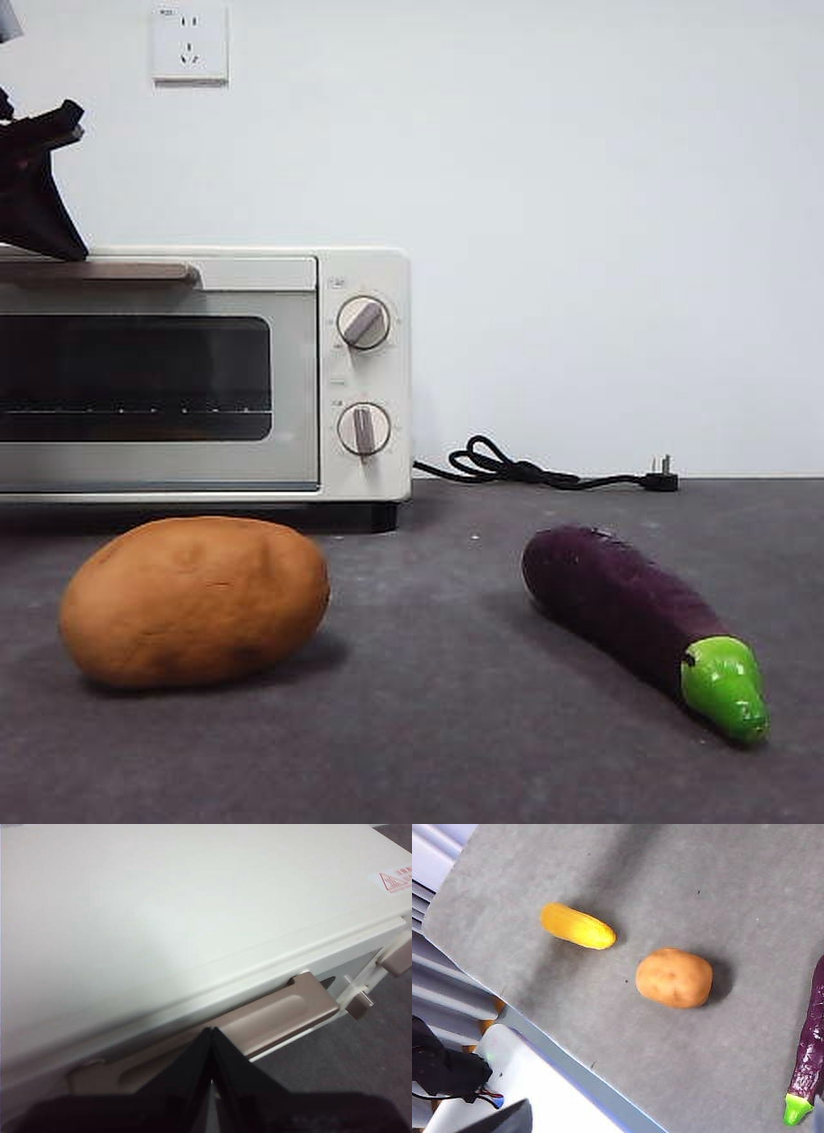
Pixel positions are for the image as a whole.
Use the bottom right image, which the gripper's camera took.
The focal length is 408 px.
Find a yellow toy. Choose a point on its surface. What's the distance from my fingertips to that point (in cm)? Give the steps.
Where the fingertips would meet: at (678, 1108), depth ≈ 13.4 cm
Yellow toy: at (577, 926), depth ≈ 52.8 cm
Ahead = object depth - fingertip depth = 52.8 - 13.4 = 39.4 cm
Right of the fingertips ≈ -13.0 cm
Down from the fingertips ≈ -15.9 cm
Straight-line distance = √(ahead² + right² + down²) = √(39.4² + (-13.0)² + (-15.9)²) = 44.4 cm
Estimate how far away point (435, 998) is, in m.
1.47
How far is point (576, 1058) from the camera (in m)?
0.52
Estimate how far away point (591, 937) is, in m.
0.52
